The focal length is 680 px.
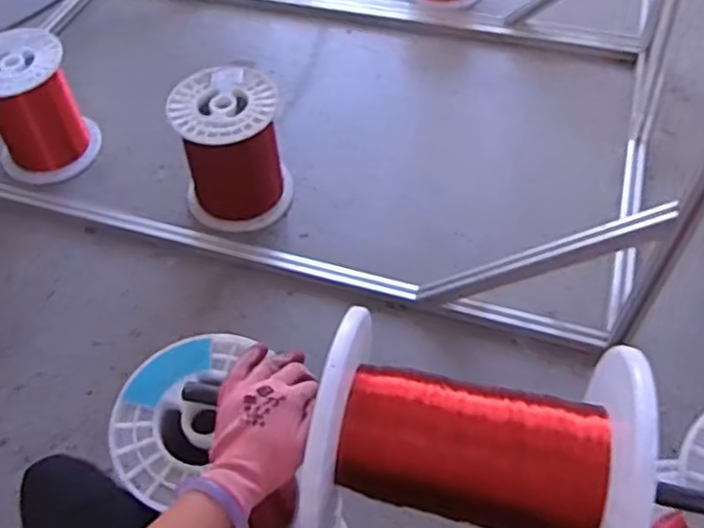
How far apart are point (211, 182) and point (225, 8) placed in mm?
696

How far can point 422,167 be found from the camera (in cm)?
147.6

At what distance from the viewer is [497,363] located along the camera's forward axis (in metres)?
1.124

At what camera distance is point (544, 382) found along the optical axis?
1097 mm

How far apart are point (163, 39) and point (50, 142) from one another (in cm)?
44.8

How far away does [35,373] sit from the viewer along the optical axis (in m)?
1.115

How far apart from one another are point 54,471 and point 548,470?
1.385ft

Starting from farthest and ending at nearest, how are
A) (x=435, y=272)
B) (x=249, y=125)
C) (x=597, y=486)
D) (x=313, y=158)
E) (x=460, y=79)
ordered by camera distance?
(x=460, y=79) → (x=313, y=158) → (x=435, y=272) → (x=249, y=125) → (x=597, y=486)

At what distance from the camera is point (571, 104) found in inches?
60.09

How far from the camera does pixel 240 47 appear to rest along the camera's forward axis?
5.363 feet

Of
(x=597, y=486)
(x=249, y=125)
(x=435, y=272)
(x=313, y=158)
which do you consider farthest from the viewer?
(x=313, y=158)

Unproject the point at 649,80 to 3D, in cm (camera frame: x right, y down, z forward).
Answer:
(58.6, -36.2, 138.4)

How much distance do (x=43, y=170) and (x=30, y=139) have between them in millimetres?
78

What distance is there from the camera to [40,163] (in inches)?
54.90

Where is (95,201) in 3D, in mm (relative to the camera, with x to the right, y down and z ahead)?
(-521, -128, 1362)

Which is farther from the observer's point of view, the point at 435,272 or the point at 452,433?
the point at 435,272

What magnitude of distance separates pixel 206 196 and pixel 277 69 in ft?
1.411

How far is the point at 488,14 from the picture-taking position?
1.735 metres

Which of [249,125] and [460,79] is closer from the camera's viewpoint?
[249,125]

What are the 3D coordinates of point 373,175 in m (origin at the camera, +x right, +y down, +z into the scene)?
(0.045, -0.188, 1.459)

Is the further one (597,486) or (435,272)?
(435,272)

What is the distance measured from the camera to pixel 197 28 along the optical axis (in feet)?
5.493

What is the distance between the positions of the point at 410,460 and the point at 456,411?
2.04 inches
